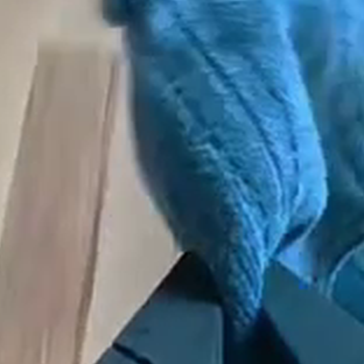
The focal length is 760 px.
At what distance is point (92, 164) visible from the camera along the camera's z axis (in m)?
0.313

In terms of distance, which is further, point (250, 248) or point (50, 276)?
point (50, 276)

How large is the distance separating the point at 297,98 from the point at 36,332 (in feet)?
0.707

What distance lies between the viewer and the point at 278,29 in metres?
0.117

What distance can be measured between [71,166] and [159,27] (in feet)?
0.684

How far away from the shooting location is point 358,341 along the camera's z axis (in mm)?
77

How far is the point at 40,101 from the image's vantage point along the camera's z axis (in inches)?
12.79

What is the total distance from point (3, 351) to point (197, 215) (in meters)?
0.225

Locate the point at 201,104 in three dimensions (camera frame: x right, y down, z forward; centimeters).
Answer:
(0.3, -1.1, 10.6)

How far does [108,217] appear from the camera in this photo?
1.004 feet

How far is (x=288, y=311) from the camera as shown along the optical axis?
85mm

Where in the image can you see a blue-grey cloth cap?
[336,127]

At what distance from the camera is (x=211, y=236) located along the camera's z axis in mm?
99

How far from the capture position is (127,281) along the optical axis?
0.298m

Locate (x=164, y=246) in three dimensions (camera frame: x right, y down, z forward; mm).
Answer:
(-7, 25, 298)

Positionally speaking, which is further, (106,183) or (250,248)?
(106,183)
